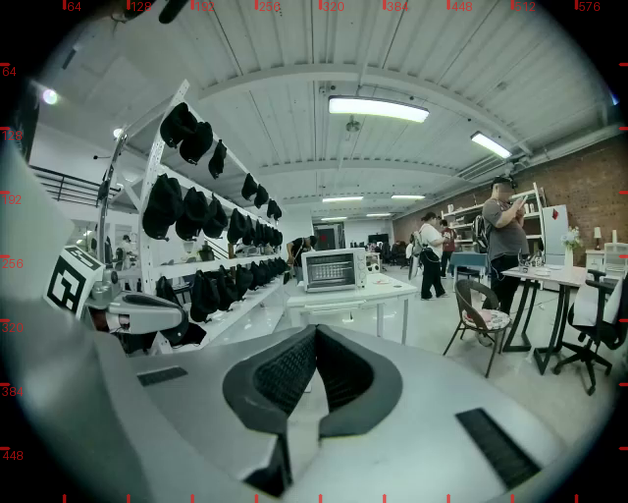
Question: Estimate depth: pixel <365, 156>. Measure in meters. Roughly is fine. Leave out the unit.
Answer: 2.7

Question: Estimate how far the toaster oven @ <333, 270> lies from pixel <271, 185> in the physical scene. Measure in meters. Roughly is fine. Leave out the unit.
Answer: 3.6

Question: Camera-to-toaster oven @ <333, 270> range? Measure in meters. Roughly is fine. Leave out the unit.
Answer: 1.0

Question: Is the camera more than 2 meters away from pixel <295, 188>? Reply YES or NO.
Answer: YES.

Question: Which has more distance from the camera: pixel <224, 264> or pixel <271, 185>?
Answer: pixel <271, 185>

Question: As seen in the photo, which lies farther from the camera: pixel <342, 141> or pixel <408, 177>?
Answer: pixel <408, 177>

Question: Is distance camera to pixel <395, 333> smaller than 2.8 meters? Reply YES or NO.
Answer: YES.

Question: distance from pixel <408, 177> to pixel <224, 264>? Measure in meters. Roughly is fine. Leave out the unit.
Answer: 4.7

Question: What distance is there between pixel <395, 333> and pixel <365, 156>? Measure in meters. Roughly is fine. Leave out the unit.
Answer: 3.2

